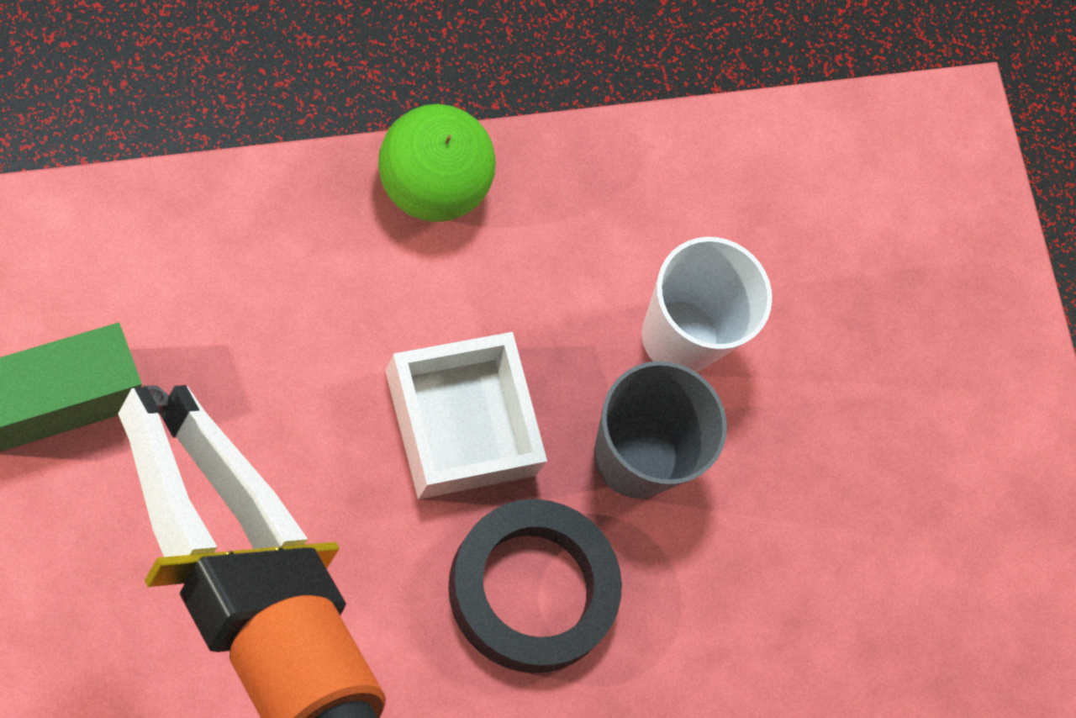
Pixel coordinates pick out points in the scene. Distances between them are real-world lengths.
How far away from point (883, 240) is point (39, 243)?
603 millimetres

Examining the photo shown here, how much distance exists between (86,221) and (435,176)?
240 millimetres

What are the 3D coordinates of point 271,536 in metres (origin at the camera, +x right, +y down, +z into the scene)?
(-0.152, 0.102, 1.711)

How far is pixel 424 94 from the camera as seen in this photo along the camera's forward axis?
2.905 meters

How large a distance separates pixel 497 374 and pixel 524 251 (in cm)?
9.6

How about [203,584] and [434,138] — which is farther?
[434,138]

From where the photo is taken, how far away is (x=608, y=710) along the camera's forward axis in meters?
2.006

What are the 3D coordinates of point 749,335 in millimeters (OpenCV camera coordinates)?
(142, -16, 2015)

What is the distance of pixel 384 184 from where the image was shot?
2.056m

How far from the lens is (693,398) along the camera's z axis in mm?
2028

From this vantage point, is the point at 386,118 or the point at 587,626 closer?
the point at 587,626

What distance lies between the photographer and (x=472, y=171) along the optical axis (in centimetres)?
203.6

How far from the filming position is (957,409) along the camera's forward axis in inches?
83.92

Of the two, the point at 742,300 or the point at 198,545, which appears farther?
the point at 742,300

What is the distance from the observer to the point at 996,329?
2158 mm

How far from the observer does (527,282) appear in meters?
2.093

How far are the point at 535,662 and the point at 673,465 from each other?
18.1cm
